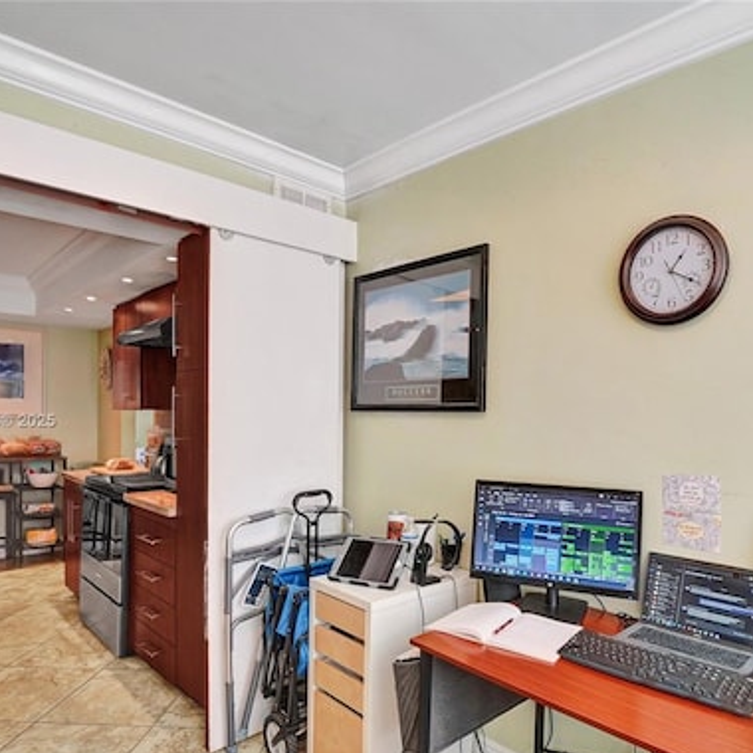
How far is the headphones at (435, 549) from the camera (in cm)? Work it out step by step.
Opposite edges: (436, 515), (436, 582)
Physical span ≈ 27.3 cm
Span in pixels = 582 − 515 = 67 px
Focal length ≈ 560 px
Distance from the camera = focal length × physical span ÷ span in pixels = 560 × 27.3 ÷ 67 = 228.2 cm
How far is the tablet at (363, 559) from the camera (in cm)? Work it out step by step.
Opposite edges: (333, 562), (403, 562)
Physical span ≈ 26.0 cm
Span in pixels = 403 − 333 = 70 px
Distance from the camera = focal length × physical span ÷ span in pixels = 560 × 26.0 ÷ 70 = 208.0 cm
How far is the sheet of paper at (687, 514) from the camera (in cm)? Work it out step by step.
Opposite edges: (690, 474), (691, 552)
Physical span ≈ 24.0 cm
Span in pixels = √((691 − 690)² + (552 − 474)²) = 78 px
Distance from the camera = focal length × physical span ÷ span in pixels = 560 × 24.0 ÷ 78 = 172.3 cm
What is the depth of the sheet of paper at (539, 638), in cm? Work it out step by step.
Opposite edges: (487, 644), (581, 628)
Physical span ≈ 27.9 cm
Span in pixels = √((581 − 487)² + (644 − 628)²) = 95 px
Distance from the camera = focal length × physical span ÷ span in pixels = 560 × 27.9 ÷ 95 = 164.5 cm
